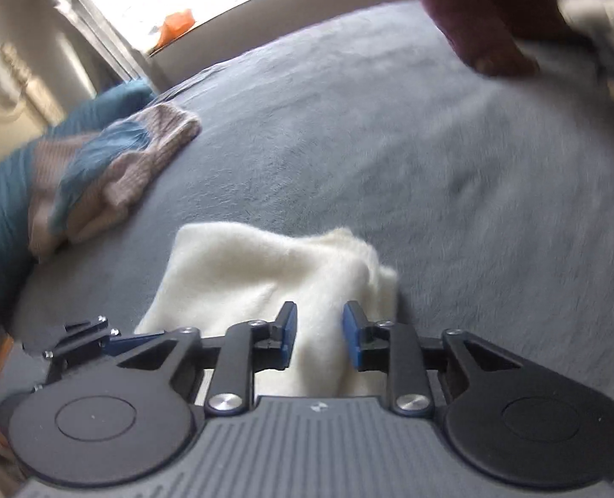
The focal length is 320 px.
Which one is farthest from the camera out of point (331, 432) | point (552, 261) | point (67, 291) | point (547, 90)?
point (67, 291)

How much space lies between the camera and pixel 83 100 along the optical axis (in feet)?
4.191

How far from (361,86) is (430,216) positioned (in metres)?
0.259

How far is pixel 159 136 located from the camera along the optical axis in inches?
21.19

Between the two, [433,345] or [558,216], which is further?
[558,216]

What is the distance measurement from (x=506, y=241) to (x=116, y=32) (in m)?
2.037

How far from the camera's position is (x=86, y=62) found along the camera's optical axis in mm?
1234

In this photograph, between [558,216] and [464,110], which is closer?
[558,216]

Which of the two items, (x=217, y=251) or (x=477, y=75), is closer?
(x=217, y=251)

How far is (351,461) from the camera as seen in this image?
45 millimetres

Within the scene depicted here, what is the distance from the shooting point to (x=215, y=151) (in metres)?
0.440

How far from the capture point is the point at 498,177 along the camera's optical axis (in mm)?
228

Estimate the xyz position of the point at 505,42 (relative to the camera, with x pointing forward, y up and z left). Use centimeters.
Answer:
(27.9, 26.1, -24.7)

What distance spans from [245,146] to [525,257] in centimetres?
36.2

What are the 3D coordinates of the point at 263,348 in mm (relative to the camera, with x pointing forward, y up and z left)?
(93, -30, 13)

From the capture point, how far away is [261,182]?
1.134 feet

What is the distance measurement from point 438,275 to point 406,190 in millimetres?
87

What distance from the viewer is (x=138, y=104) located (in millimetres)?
923

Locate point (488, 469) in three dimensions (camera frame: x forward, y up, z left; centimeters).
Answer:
(3.8, -3.8, -3.0)

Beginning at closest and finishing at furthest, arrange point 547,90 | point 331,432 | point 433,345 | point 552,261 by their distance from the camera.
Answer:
point 331,432, point 433,345, point 552,261, point 547,90

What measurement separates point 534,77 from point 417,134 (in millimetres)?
204

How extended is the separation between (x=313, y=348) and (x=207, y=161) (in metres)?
0.368

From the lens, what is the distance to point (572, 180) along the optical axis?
194 mm
